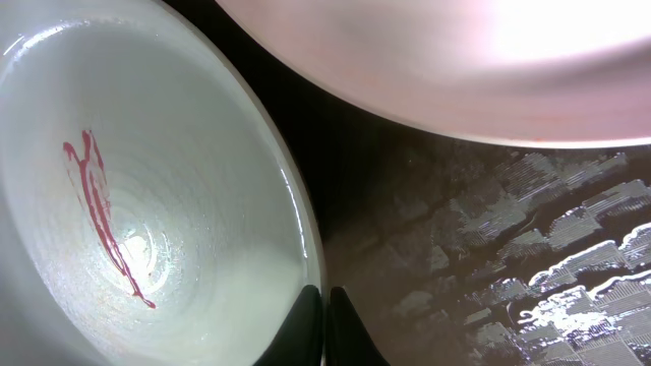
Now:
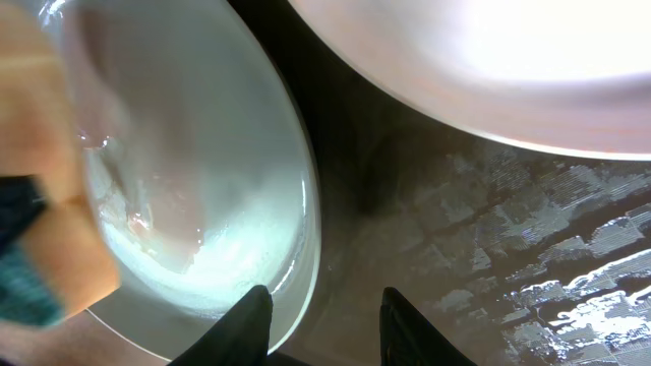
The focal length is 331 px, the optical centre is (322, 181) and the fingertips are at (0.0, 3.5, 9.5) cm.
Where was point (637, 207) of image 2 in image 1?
[593, 196]
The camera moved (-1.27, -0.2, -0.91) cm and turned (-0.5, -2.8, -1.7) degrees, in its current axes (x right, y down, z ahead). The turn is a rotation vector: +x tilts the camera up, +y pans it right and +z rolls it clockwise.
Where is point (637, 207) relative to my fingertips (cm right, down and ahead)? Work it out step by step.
Same point in image 1: (593, 196)
Lens distortion: small
Without the rotation = (593, 196) rotated by (0.5, 2.8, 1.7) degrees = (620, 202)
Shift in x = 620 - 637 = -17 px
Pixels from centre = 620 - 322 = 298 px
Depth = (focal length * move right - pixels from centre * move ahead) / shift = (331 * (-1.27) - 298 * (-0.91)) / (-17) = (-420.37 - (-271.18)) / (-17) = -149.19 / (-17) = 8.8 cm
Right of the camera = (x - centre x) * depth / focal length = (637 - 322) * 8.8 / 331 = 8.4 cm
Down from the camera = (y - centre y) * depth / focal length = (207 - 181) * 8.8 / 331 = 0.7 cm
From the fingertips = (right, down, depth) - fingertips = (8.4, 0.7, 8.8) - (0.0, 3.5, 9.5) = (8.4, -2.8, -0.7) cm
Between the fingers? no
